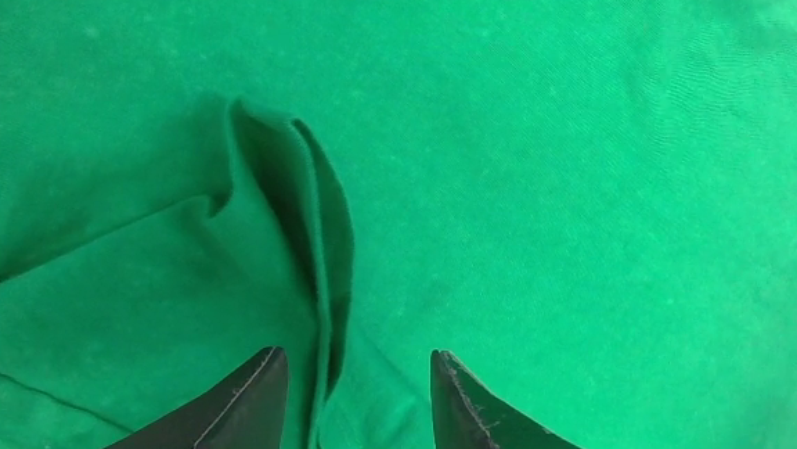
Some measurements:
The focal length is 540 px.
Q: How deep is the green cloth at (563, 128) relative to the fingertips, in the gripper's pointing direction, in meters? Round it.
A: Around 0.11 meters
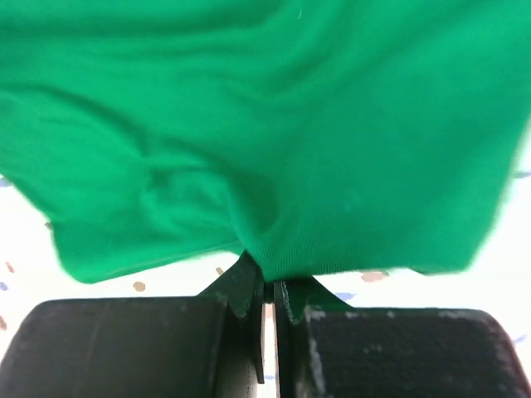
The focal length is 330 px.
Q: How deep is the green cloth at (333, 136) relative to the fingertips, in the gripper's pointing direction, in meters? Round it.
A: Around 0.07 meters
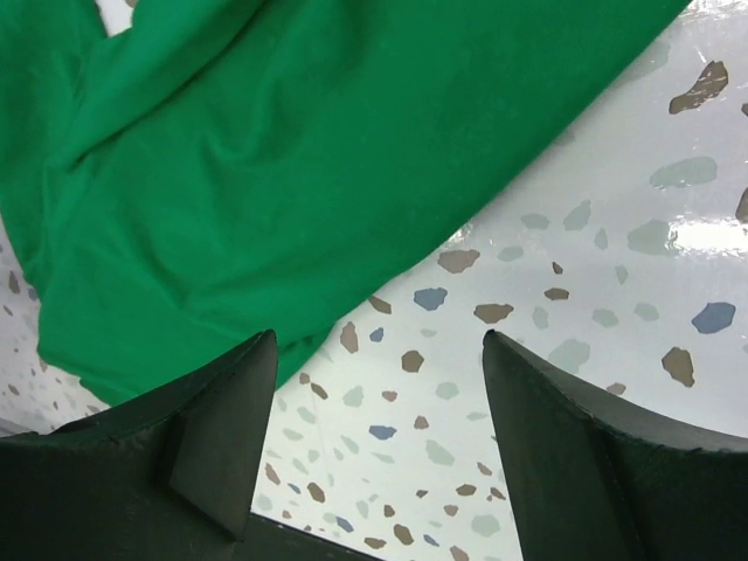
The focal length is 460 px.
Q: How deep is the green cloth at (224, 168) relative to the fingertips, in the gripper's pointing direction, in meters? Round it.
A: Around 0.11 meters
